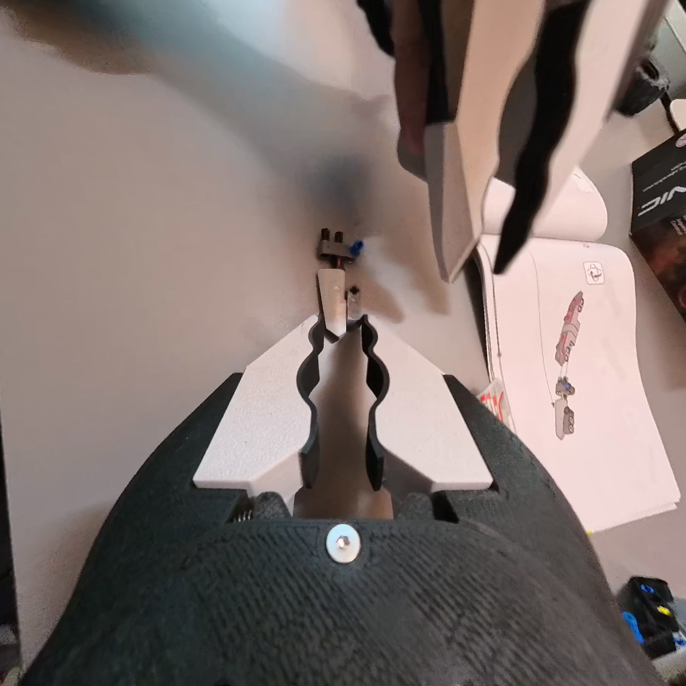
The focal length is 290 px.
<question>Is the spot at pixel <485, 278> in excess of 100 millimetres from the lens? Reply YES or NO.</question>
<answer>YES</answer>
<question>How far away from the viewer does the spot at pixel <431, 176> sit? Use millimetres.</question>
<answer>113 millimetres</answer>
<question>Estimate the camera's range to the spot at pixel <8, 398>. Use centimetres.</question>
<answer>11.4 centimetres</answer>
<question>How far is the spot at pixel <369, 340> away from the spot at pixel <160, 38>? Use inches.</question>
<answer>8.7 inches</answer>
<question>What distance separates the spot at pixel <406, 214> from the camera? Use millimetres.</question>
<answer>190 millimetres</answer>
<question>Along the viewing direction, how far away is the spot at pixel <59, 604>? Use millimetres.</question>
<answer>104 millimetres</answer>
